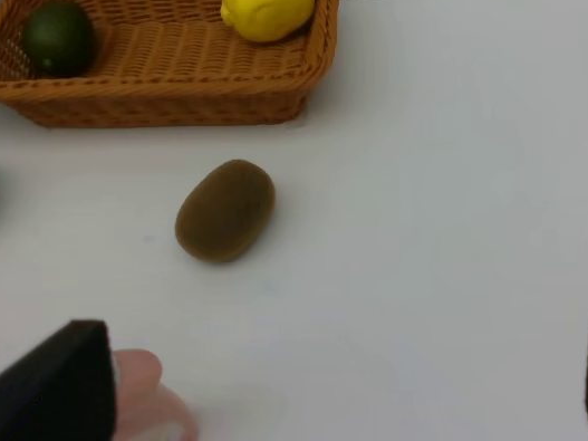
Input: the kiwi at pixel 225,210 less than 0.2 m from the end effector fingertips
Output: no
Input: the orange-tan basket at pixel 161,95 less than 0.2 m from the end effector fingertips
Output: no
